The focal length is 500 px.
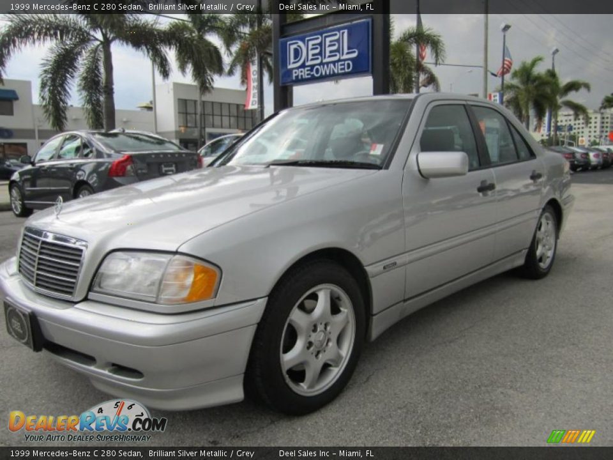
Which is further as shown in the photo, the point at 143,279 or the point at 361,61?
the point at 361,61

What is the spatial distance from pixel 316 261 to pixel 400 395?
2.70 ft

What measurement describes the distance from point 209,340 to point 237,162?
181 centimetres

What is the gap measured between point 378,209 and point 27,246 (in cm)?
179

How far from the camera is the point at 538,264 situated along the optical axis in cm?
437

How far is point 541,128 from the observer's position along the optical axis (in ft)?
134

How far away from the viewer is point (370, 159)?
289 cm

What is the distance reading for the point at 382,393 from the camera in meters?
2.50

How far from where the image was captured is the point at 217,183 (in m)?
2.77

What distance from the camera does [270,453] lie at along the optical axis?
2039mm

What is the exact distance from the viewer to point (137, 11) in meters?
14.7

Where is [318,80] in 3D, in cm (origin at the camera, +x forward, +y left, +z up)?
(915, -23, 276)

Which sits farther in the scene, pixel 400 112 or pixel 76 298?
pixel 400 112

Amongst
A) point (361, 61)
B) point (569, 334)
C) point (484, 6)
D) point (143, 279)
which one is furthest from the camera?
point (484, 6)

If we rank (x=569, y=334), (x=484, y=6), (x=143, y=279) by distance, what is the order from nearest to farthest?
(x=143, y=279) → (x=569, y=334) → (x=484, y=6)

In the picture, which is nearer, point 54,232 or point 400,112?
point 54,232

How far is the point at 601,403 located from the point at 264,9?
23231mm

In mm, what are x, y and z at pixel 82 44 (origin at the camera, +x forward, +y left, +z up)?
(15156, 6822, 5655)

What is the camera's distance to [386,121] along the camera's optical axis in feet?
10.1

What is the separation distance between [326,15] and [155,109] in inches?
1413

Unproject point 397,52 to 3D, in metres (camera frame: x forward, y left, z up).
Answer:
(21.58, -3.95, 7.72)

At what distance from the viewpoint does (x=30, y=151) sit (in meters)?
38.5

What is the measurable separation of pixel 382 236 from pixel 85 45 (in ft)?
51.2
